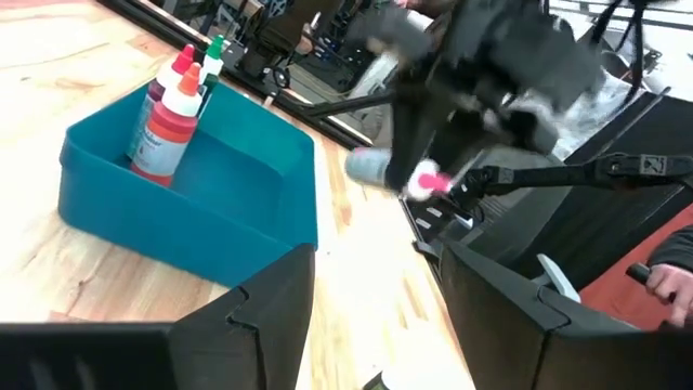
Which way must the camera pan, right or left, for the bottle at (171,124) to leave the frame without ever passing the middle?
Right

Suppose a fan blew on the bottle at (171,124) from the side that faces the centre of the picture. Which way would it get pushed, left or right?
Left

